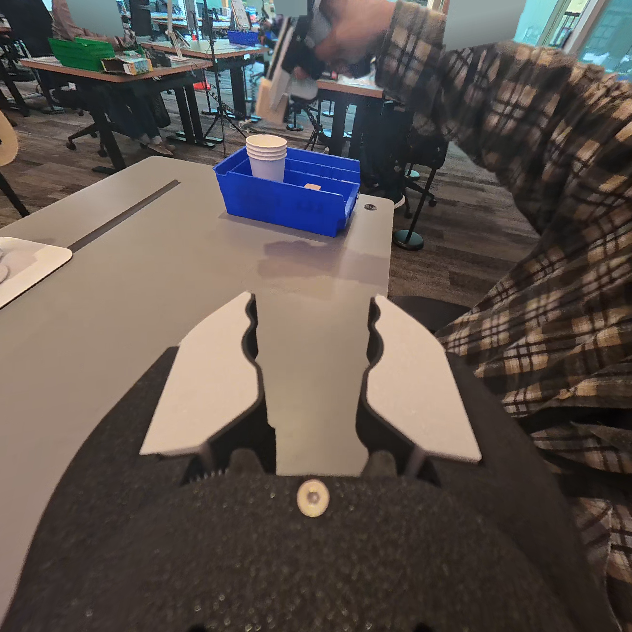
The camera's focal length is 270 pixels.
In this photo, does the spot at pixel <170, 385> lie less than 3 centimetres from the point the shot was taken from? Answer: No.
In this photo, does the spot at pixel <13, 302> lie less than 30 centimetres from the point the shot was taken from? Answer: No.
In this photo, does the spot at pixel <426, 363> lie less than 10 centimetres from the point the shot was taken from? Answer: Yes.
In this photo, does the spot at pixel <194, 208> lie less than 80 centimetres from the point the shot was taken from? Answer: Yes.
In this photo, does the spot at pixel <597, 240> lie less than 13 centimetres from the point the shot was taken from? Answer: No.
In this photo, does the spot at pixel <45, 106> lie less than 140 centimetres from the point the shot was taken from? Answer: No.
